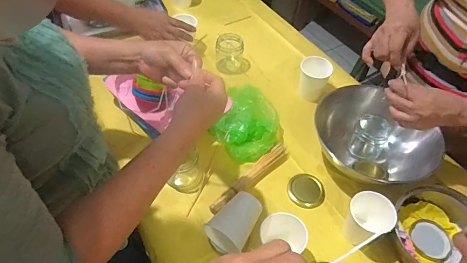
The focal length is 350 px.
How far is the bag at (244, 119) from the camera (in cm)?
74.1
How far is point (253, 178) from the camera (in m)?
0.658
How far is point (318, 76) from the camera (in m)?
0.759
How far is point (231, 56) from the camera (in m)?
0.808
